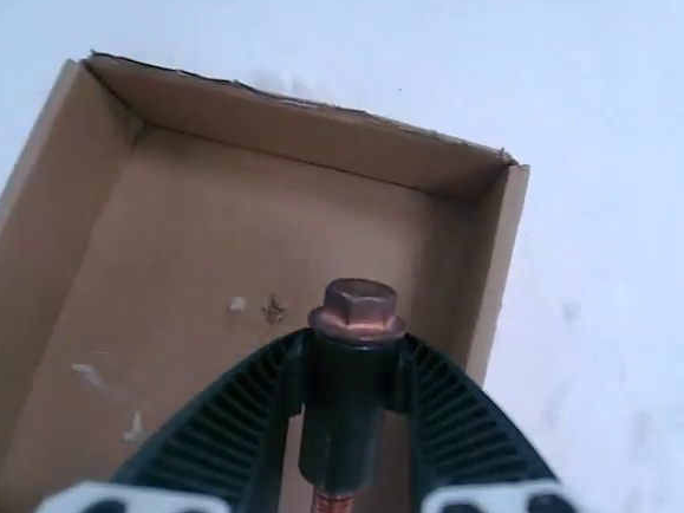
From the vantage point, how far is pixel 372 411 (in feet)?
0.390

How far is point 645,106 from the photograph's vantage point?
7.67 inches

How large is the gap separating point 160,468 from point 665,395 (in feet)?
0.530

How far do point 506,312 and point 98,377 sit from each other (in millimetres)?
143

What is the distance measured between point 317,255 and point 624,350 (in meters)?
0.110

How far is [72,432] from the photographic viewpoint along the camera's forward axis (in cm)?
18.6

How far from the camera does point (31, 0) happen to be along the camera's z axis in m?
0.237

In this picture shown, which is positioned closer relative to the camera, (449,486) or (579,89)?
(449,486)

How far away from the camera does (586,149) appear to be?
194 millimetres

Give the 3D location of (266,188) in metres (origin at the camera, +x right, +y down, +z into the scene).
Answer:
(-0.028, -0.025, 0.198)

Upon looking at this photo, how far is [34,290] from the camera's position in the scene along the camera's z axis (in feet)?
0.581

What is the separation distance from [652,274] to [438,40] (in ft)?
0.391

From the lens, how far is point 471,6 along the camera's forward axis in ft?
0.699

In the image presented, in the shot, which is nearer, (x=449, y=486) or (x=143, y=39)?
(x=449, y=486)

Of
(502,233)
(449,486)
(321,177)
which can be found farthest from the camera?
(321,177)

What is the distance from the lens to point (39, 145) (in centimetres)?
16.5

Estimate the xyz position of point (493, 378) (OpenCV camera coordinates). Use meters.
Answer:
(0.052, 0.042, 0.180)

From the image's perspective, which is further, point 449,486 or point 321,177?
point 321,177

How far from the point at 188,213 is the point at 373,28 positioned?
0.104 meters

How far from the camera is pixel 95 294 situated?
0.635 feet

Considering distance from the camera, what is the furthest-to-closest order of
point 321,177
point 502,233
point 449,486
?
point 321,177 → point 502,233 → point 449,486

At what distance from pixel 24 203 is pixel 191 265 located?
0.177 ft

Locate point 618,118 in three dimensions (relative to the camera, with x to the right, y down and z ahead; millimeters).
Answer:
(103, -51, 195)
